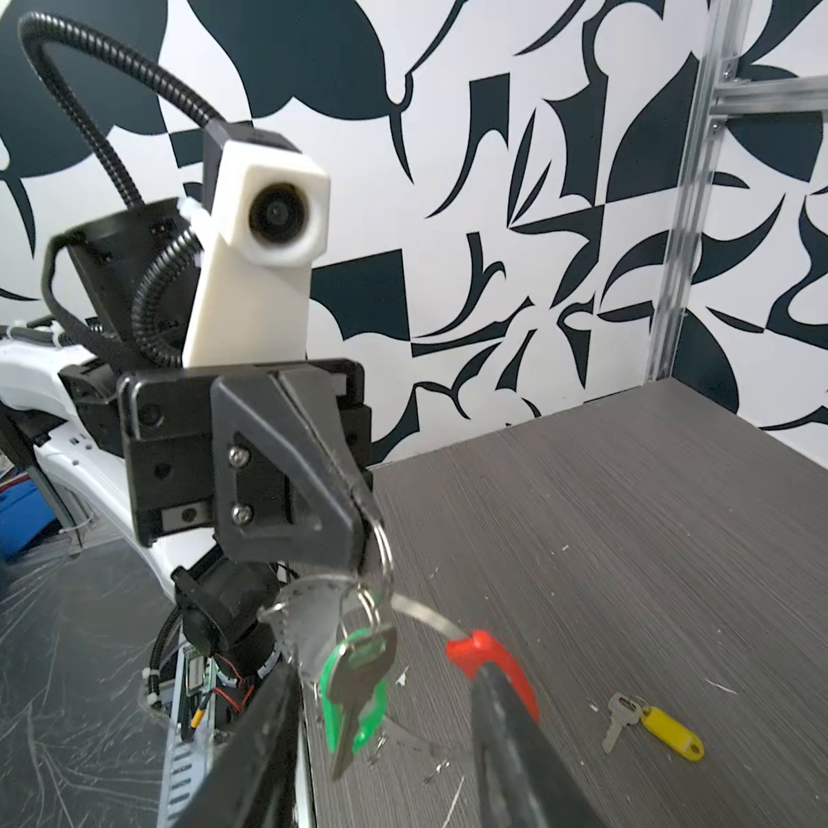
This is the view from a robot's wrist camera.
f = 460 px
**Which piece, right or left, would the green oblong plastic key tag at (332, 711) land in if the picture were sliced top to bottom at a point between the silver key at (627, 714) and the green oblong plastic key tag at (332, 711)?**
left

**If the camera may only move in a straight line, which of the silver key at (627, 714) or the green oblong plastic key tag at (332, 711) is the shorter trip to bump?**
the green oblong plastic key tag

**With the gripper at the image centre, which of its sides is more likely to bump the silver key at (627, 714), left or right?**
right

